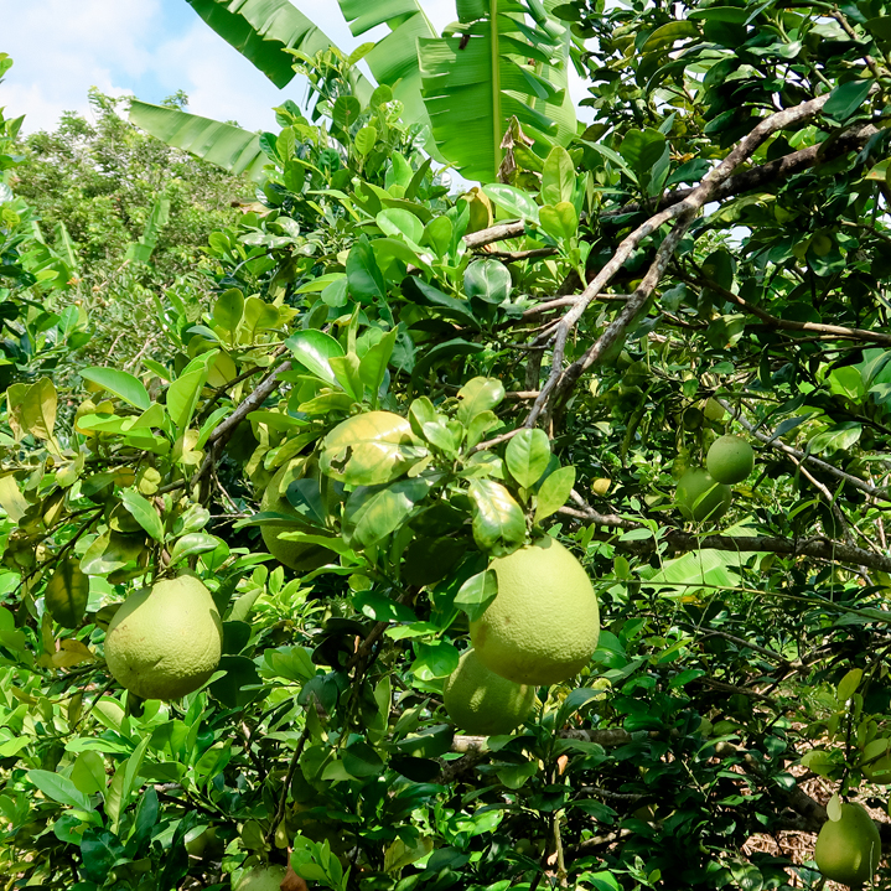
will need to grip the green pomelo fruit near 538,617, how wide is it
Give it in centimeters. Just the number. 14
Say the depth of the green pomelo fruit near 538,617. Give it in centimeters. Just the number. 132
